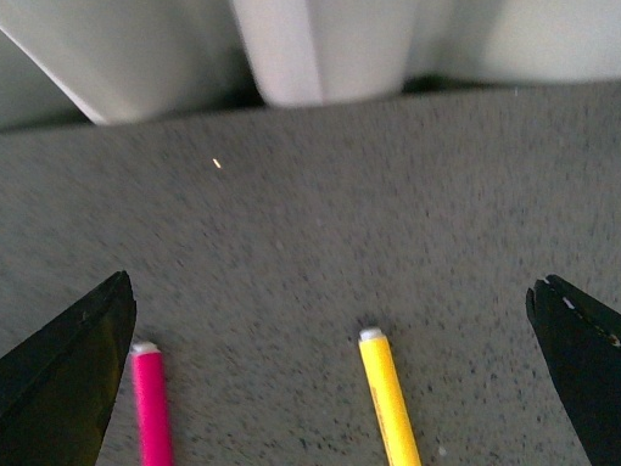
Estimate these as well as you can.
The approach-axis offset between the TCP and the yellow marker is 8 cm.
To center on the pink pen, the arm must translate left.
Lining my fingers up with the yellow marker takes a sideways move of 4 cm to the right.
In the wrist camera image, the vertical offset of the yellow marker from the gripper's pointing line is 15 cm down.
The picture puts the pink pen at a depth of 27 cm.
